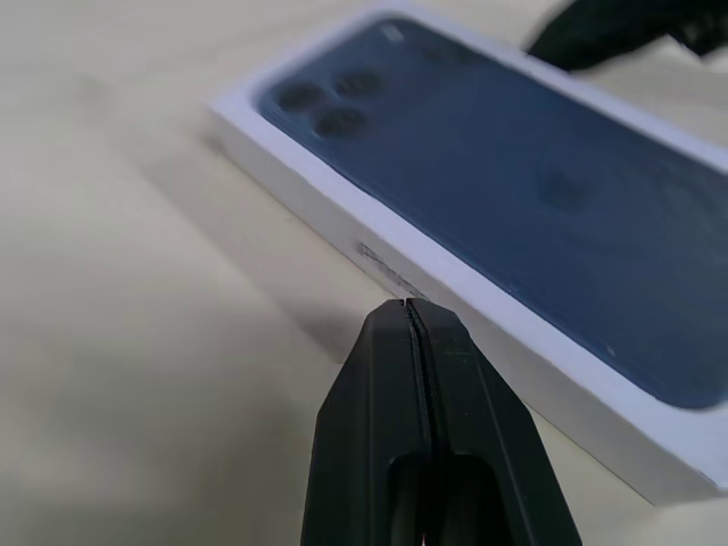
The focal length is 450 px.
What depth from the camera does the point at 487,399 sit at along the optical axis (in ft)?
0.210

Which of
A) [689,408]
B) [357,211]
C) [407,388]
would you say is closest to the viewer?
[407,388]

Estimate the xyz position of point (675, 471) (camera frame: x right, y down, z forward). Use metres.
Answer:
(0.064, 0.041, 0.093)

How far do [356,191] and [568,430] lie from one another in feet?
0.267

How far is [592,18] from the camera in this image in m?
0.149

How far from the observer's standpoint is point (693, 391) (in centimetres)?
9.5

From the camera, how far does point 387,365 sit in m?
0.068

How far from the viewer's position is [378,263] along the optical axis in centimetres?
12.8

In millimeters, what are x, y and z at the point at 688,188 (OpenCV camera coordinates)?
(90, -25, 125)

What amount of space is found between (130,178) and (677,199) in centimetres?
17.1

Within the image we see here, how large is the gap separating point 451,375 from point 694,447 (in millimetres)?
62

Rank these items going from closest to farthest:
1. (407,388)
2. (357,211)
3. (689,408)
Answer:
(407,388) < (689,408) < (357,211)

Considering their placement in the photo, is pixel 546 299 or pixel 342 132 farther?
pixel 342 132

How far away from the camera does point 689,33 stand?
0.159 meters

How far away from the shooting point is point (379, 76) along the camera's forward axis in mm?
146

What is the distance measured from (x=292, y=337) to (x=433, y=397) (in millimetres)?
66

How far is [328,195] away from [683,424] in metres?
0.099

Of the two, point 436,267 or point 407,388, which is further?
point 436,267

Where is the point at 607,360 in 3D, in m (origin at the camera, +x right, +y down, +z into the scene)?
(0.052, 0.018, 0.097)

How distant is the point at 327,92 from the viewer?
0.143 m

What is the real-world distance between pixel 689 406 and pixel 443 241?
0.064m

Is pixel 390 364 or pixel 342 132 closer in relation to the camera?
pixel 390 364

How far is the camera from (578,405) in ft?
0.326
